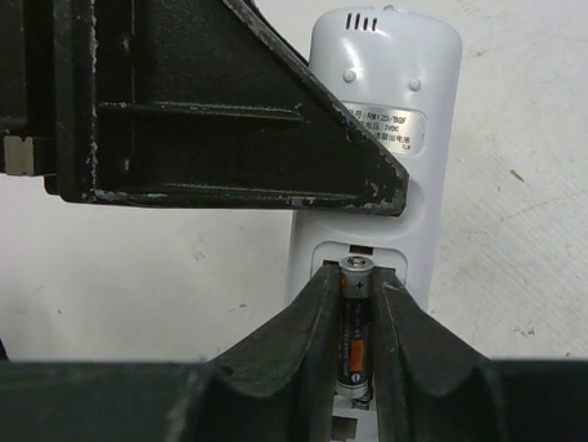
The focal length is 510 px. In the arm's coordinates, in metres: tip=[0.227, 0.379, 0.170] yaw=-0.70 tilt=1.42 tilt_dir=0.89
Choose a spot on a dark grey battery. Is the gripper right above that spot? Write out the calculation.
Dark grey battery: at (351, 366)
Where the gripper would land: (355, 281)
Offset right in the picture ~ -0.003 m
Offset up in the picture ~ -0.022 m
Picture right, in the arm's axes = (cos(yaw), sin(yaw)) = (cos(-0.70), sin(-0.70)) = (0.765, -0.644)
Picture up, in the arm's axes = (-sin(yaw), cos(yaw)) = (0.644, 0.765)
Move = offset right * picture right + offset up * picture up = -0.003 * (0.765, -0.644) + (-0.022) * (0.644, 0.765) = (-0.016, -0.015) m
Target = tip + move = (0.227, 0.379) + (-0.016, -0.015) = (0.211, 0.364) m
Length of the move = sqrt((-0.016)**2 + (-0.015)**2) = 0.022 m
Lined up (within 0.02 m)? 0.022 >= 0.02, so no
